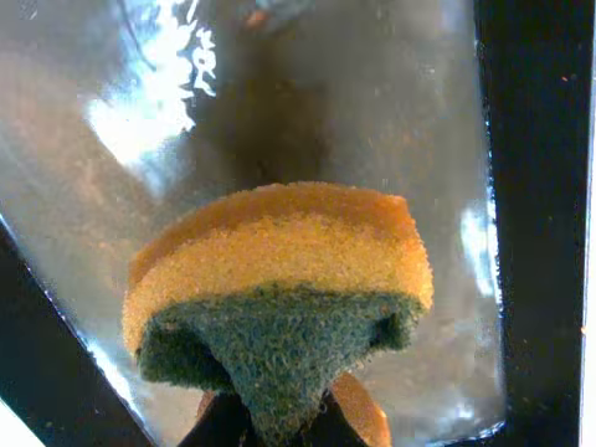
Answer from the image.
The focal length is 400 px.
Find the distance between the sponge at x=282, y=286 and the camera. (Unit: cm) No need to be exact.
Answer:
6
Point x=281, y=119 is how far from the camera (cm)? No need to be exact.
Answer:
13
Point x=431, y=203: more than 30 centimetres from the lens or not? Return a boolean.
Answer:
False
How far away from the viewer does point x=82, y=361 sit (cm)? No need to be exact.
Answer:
16
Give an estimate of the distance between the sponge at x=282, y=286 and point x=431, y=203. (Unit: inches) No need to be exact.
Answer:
4
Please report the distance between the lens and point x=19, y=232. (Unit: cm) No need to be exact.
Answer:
14
